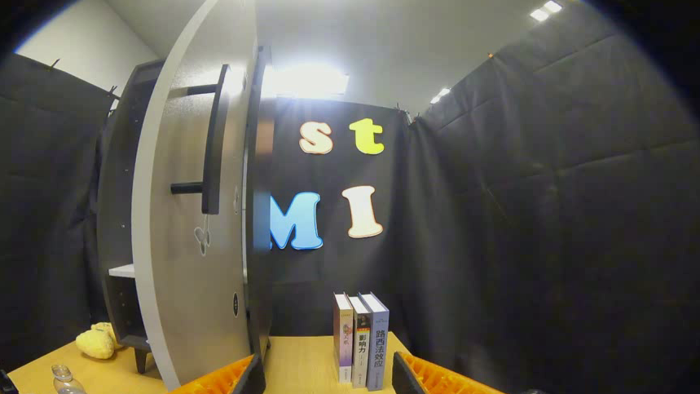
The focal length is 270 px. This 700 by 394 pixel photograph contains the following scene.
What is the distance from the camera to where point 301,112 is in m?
1.38

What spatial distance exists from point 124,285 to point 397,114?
64.75 inches

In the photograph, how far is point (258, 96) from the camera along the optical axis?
0.49m

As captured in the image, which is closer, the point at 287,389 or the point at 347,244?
the point at 287,389

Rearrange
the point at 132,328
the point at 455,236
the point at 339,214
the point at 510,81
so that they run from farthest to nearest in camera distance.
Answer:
1. the point at 339,214
2. the point at 455,236
3. the point at 510,81
4. the point at 132,328

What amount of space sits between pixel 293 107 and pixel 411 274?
117.9 cm

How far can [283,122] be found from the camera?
1325 millimetres

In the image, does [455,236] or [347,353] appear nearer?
[347,353]

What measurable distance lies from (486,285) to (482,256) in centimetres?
11.7

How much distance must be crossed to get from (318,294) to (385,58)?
261.9cm

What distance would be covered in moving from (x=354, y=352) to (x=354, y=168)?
1027mm

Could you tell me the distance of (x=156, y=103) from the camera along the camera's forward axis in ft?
0.45

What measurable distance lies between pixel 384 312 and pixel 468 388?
0.42m

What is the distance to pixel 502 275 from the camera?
720 mm

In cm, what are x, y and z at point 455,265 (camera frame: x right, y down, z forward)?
(43.9, 29.7, 96.3)

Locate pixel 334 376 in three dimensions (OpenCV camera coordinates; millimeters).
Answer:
(-27, 485, 485)

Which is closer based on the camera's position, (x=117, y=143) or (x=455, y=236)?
(x=117, y=143)

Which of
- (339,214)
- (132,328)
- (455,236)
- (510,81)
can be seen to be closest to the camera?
(132,328)

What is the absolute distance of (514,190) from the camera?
0.73m

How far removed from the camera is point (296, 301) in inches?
41.06

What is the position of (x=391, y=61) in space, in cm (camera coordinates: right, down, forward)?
(47.8, -168.6, 245.9)

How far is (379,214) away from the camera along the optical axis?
1263mm

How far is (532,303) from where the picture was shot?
0.57 m
